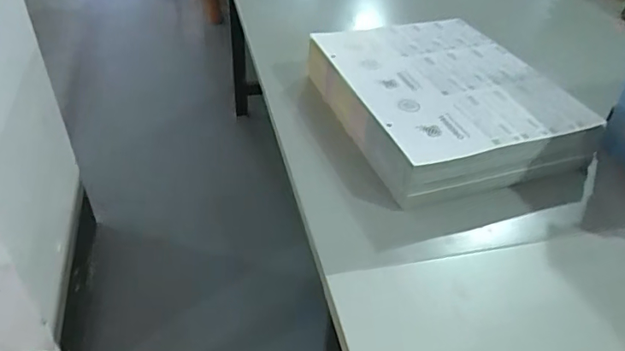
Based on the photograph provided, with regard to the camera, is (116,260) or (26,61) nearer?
(26,61)

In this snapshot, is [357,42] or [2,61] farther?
[2,61]

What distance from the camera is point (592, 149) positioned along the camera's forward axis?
24.49 inches

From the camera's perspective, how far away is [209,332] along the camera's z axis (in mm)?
1282

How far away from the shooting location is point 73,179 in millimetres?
1158

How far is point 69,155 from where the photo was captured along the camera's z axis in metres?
1.15

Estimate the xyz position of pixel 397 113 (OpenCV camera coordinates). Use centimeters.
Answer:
(10.1, -7.3, 59.7)

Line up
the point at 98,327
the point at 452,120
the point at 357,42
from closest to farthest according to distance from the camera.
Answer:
the point at 452,120 → the point at 357,42 → the point at 98,327

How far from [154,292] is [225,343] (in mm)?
237

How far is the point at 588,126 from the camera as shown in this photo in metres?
0.60

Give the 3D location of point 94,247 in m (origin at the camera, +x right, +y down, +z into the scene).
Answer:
(-0.580, 0.191, 1.351)

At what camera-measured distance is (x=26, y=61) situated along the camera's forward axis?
1073mm

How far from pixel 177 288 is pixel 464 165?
3.307 ft

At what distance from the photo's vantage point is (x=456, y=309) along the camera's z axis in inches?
18.93

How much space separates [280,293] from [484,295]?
89.8cm

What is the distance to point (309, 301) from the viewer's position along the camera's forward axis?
1292 millimetres

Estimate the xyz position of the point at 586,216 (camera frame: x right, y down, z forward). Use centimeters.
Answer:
(31.3, 4.7, 58.0)

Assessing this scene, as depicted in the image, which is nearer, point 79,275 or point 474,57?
point 474,57

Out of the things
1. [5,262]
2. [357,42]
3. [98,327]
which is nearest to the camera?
[357,42]

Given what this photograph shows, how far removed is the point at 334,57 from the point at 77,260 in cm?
97.5

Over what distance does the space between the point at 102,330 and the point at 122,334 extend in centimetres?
4.9

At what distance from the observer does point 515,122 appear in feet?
1.98

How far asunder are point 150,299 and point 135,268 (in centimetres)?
9.7
